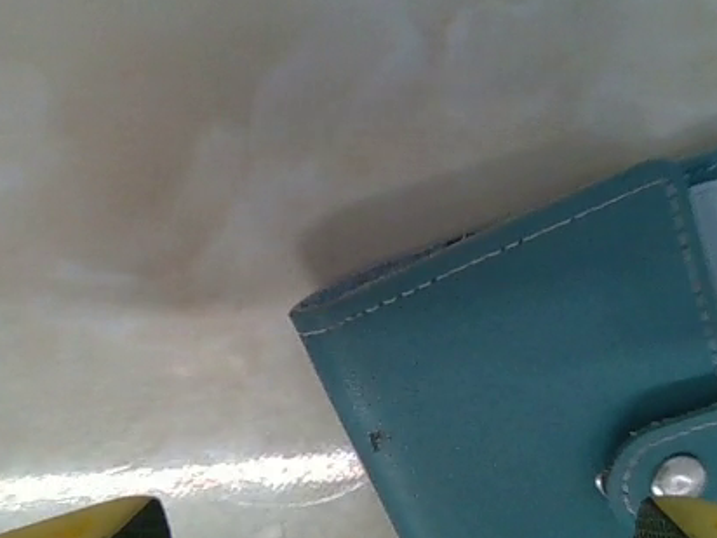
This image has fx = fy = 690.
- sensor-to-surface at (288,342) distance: 5 in
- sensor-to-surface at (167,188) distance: 5 in
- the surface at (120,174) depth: 5 in
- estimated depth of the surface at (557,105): 4 in
